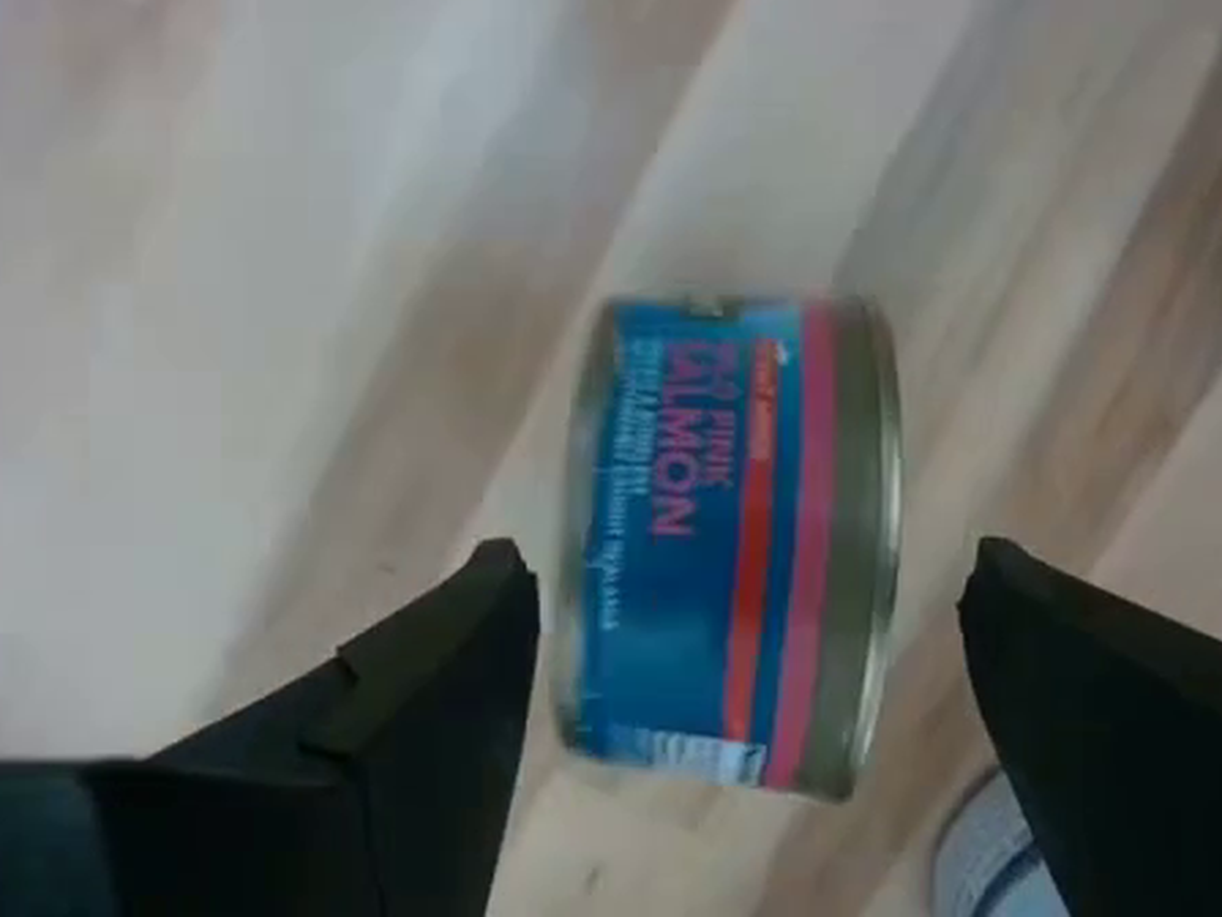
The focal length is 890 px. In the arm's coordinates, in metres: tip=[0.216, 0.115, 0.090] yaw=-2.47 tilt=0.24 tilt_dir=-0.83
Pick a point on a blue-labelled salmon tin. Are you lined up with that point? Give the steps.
Blue-labelled salmon tin: pixel (740, 549)
Where the gripper would land: (743, 574)
Error right in the picture ≈ 0.000 m
Error up in the picture ≈ 0.004 m
Picture right, in the arm's axes = (cos(yaw), sin(yaw)) = (cos(-2.47), sin(-2.47)) = (-0.783, -0.622)
Picture up, in the arm's axes = (-sin(yaw), cos(yaw)) = (0.622, -0.783)
Move = error right · picture right + error up · picture up = 0.000 · (-0.783, -0.622) + 0.004 · (0.622, -0.783) = (0.002, -0.003) m
Target = tip + move = (0.216, 0.115) + (0.002, -0.003) = (0.218, 0.112) m
Length of the move = √(0.002² + (-0.003)²) = 0.004 m
Lined up (within 0.02 m)? 0.004 < 0.02, so yes
